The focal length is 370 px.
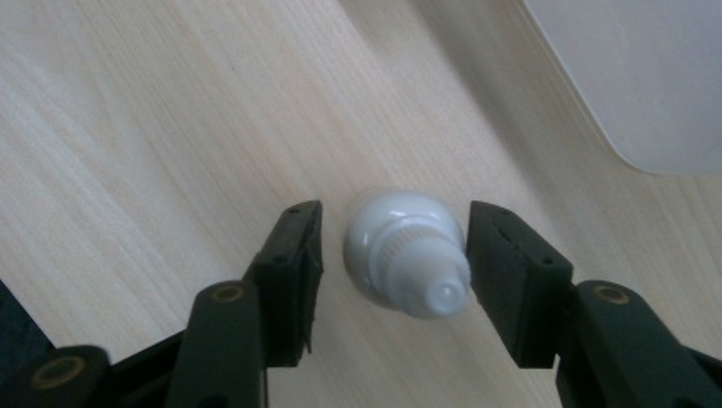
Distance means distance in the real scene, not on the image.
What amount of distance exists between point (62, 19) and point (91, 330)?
11.2 centimetres

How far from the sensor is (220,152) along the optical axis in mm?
134

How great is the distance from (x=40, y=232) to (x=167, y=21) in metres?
0.089

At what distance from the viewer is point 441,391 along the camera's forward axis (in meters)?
0.147

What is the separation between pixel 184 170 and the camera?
0.134m

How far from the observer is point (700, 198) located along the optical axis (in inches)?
5.77

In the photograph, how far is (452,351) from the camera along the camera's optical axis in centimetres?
14.6

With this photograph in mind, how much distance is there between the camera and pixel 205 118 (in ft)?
0.436

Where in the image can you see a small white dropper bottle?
[407, 262]

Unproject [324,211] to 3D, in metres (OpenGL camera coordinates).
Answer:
(-0.013, -0.003, -0.138)

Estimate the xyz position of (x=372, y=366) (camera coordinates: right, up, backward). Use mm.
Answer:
(5, -64, -144)

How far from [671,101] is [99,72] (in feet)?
0.700

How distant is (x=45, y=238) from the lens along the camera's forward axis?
133mm

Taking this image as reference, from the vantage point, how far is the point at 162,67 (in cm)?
13.1

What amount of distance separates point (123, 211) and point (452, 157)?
0.402 feet
